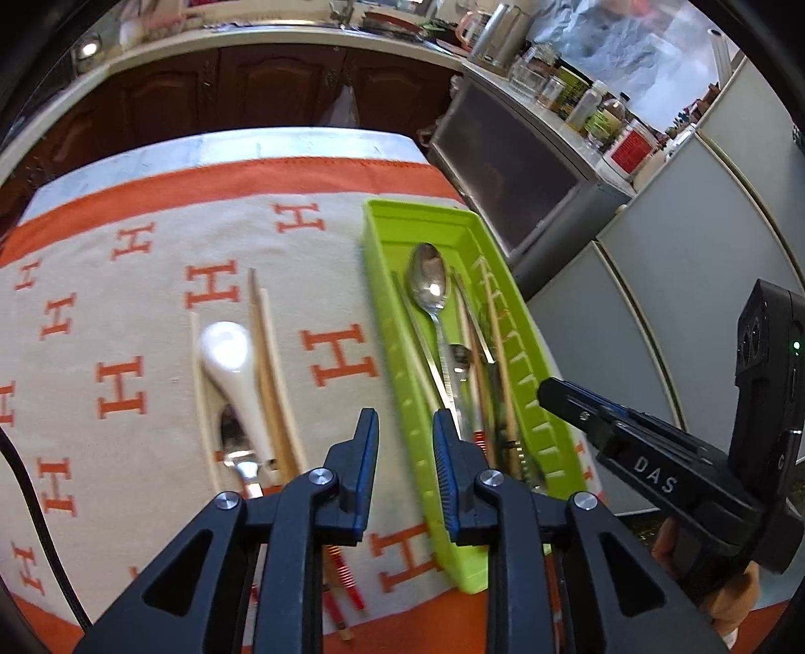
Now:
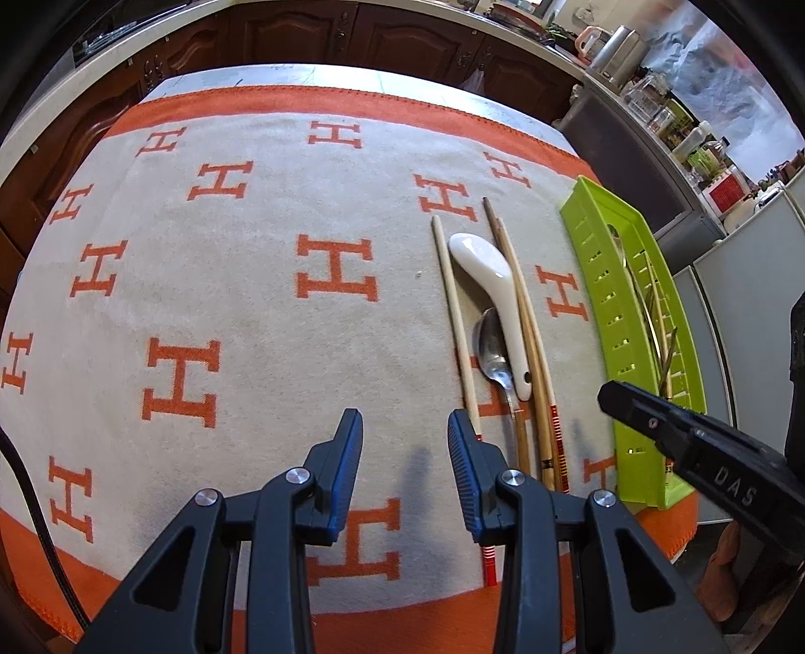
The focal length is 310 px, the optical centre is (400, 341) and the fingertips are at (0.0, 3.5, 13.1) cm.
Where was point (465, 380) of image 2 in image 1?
[210, 474]
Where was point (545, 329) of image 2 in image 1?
[303, 406]
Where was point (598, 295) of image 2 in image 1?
[389, 342]
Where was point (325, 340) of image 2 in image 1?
[117, 451]
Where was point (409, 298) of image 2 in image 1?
[168, 406]
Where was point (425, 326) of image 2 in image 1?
[180, 429]
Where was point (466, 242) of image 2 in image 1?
[211, 338]
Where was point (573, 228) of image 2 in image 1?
[370, 264]
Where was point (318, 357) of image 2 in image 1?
[114, 466]
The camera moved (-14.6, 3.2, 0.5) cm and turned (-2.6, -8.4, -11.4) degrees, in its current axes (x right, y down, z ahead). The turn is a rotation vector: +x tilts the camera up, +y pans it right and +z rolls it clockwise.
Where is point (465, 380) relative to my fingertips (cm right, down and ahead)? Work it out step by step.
In image 1: (210, 474)
Lens distortion: too large to triangulate
Depth ≈ 17.2 cm
Right of the camera = (x − centre x) × depth / focal length = (465 − 400) × 17.2 / 310 = 3.6 cm
Down from the camera = (y − centre y) × depth / focal length = (380 − 341) × 17.2 / 310 = 2.2 cm
Offset = (right, down, depth) − fingertips = (3.6, 2.2, 17.2) − (0.0, 3.5, 13.1) = (3.6, -1.3, 4.1) cm
If I closed now, would that point be between the fingertips? no
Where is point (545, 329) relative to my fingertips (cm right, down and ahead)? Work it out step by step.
In image 1: (303, 406)
Lens distortion: too large to triangulate
Depth ≈ 20.7 cm
Right of the camera ≈ 10.5 cm
Down from the camera ≈ -0.9 cm
Offset = (right, down, depth) − fingertips = (10.5, -0.9, 20.7) − (0.0, 3.5, 13.1) = (10.5, -4.4, 7.6) cm
If I closed now, would that point be between the fingertips? no
